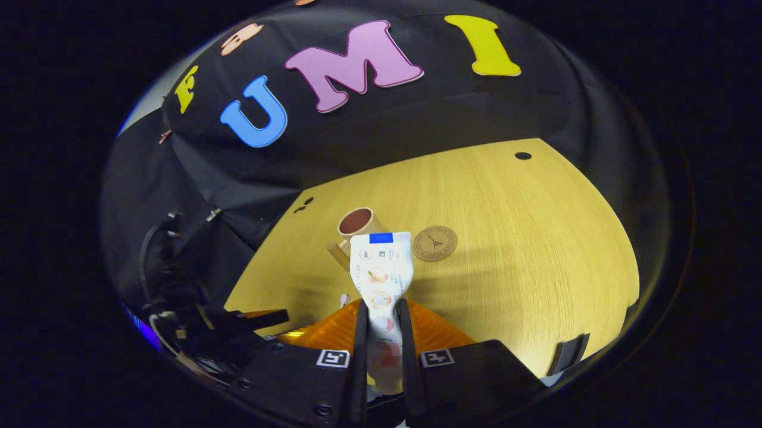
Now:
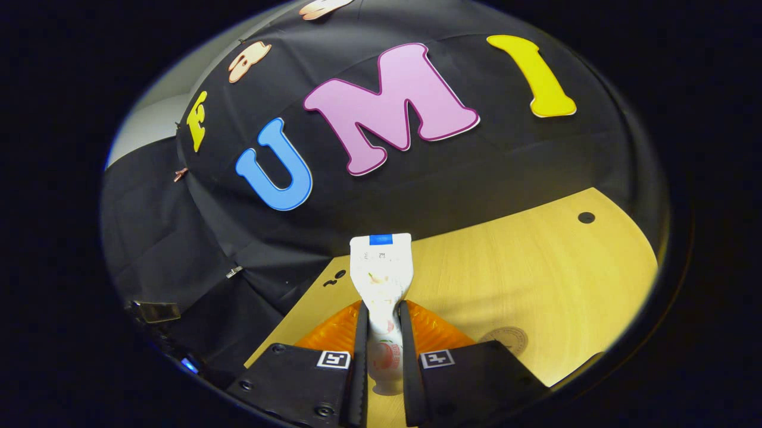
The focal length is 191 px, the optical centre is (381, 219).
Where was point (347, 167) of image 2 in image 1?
[316, 107]
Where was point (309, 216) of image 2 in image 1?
[282, 151]
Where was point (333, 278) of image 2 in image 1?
[302, 205]
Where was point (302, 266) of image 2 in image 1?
[274, 200]
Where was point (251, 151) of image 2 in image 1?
[236, 102]
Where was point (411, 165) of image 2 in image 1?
[367, 104]
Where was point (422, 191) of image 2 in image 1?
[376, 126]
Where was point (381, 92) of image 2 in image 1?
[347, 55]
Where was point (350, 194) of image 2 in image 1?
[318, 128]
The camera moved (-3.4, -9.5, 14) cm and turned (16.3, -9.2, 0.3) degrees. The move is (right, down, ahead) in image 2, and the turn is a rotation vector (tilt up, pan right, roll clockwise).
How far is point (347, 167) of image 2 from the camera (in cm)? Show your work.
Same point in image 1: (316, 107)
Lens distortion: too large to triangulate
Depth ≈ 49.5 cm
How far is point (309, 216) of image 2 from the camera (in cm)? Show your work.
Same point in image 1: (282, 151)
Lens distortion: too large to triangulate
Depth ≈ 64.0 cm
